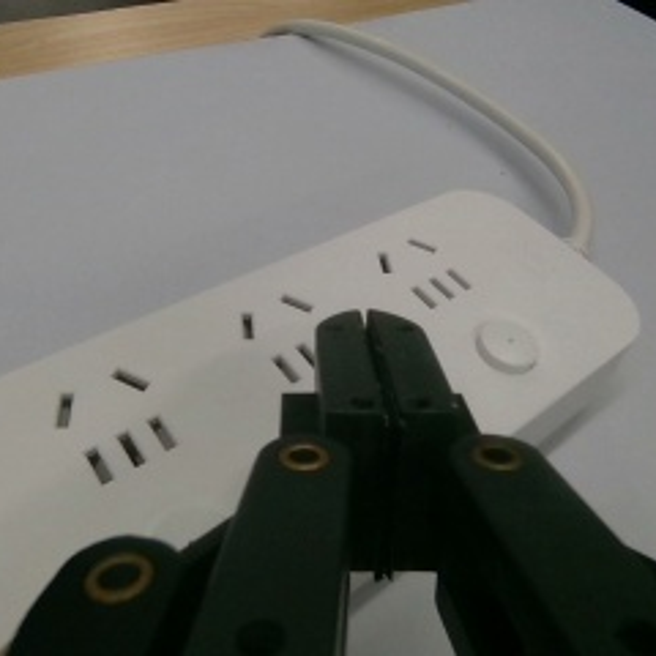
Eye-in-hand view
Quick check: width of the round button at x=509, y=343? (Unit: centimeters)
Something like 1.5 centimeters.
